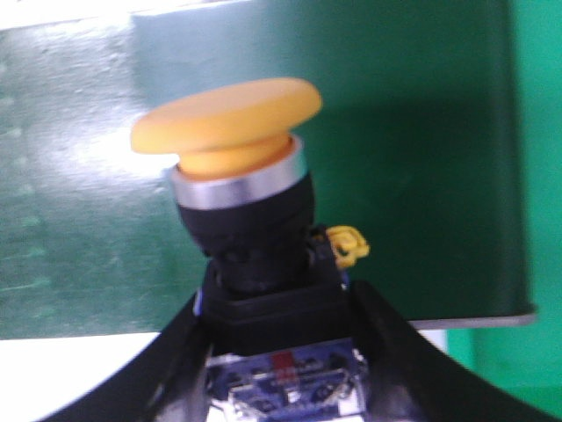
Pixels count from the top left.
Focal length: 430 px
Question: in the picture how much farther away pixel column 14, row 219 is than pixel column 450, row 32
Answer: 28 mm

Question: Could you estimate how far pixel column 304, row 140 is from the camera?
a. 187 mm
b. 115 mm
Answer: a. 187 mm

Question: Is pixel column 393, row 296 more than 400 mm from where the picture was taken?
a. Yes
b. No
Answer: b. No

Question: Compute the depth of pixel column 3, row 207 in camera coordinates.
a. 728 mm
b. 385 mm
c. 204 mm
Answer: c. 204 mm

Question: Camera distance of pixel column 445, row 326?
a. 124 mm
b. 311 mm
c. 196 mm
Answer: c. 196 mm

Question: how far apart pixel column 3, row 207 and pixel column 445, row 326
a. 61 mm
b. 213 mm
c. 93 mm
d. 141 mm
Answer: b. 213 mm

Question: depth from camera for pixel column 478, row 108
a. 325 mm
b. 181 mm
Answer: b. 181 mm

